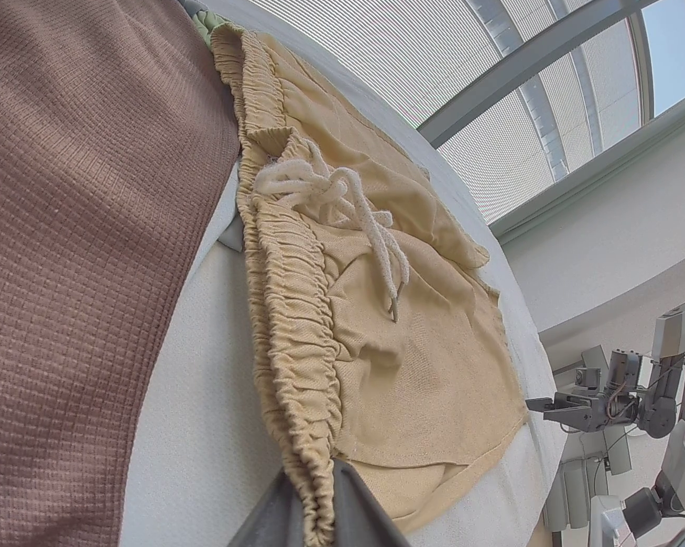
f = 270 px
**Seen from the camera, which is farther off, the spot at (278, 241) or the spot at (197, 470)?**
The spot at (278, 241)

**The spot at (109, 203) is how far from the spot at (197, 470)? I need it in cm.**
8.6 cm

**Need to know if the spot at (414, 196) is further from the camera than the spot at (195, 383). (yes/no)**
Yes

